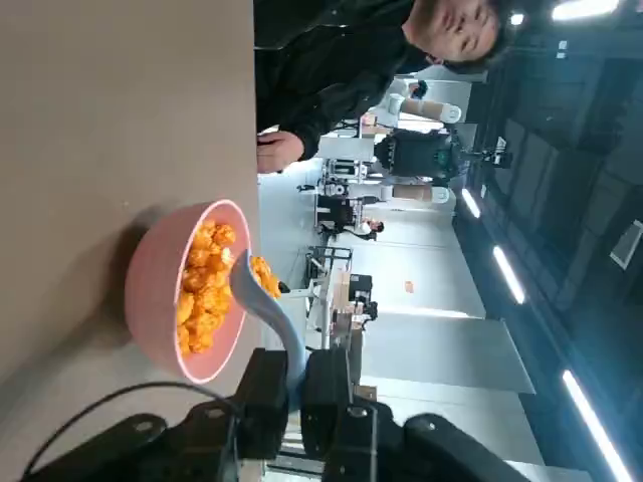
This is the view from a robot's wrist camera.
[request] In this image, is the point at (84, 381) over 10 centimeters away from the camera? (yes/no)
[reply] Yes
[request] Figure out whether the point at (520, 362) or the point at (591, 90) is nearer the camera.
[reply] The point at (591, 90)
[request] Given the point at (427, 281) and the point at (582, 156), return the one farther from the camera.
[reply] The point at (427, 281)
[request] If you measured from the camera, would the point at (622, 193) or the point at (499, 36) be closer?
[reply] The point at (499, 36)
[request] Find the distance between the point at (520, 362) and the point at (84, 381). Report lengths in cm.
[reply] About 656 centimeters
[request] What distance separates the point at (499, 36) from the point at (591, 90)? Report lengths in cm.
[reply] About 503 centimeters
